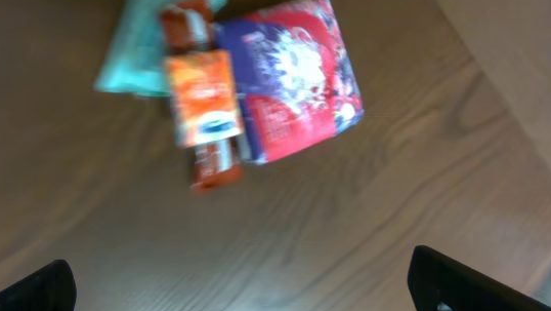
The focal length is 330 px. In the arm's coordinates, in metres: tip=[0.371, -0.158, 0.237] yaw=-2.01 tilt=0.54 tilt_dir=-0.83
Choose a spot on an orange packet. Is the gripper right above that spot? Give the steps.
Orange packet: pixel (205, 102)
Going straight down, the gripper lands at: (180, 211)
Offset right in the image ≈ 0.015 m
Offset up in the image ≈ 0.097 m
Image right, in the arm's axes = (cos(yaw), sin(yaw)) = (cos(-2.01), sin(-2.01)) = (-0.425, -0.905)
Image up, in the arm's axes = (-sin(yaw), cos(yaw)) = (0.905, -0.425)
Move = offset right * image right + offset up * image up = 0.015 * (-0.425, -0.905) + 0.097 * (0.905, -0.425) = (0.081, -0.055) m
New position = tip + move = (0.371, -0.158) + (0.081, -0.055) = (0.452, -0.213) m
Length of the move = sqrt(0.081^2 + (-0.055)^2) = 0.098 m
Lined up (within 0.02 m)? 0.098 >= 0.02, so no
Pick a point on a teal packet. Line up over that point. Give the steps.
Teal packet: pixel (131, 74)
Going straight down, the gripper lands at: (180, 211)
Offset right in the image ≈ -0.048 m
Offset up in the image ≈ 0.128 m
Image right, in the arm's axes = (cos(yaw), sin(yaw)) = (cos(-2.01), sin(-2.01)) = (-0.425, -0.905)
Image up, in the arm's axes = (-sin(yaw), cos(yaw)) = (0.905, -0.425)
Move = offset right * image right + offset up * image up = -0.048 * (-0.425, -0.905) + 0.128 * (0.905, -0.425) = (0.136, -0.011) m
New position = tip + move = (0.371, -0.158) + (0.136, -0.011) = (0.507, -0.169) m
Length of the move = sqrt(0.136^2 + (-0.011)^2) = 0.136 m
Lined up to begin with (within 0.02 m)? 0.136 >= 0.02, so no
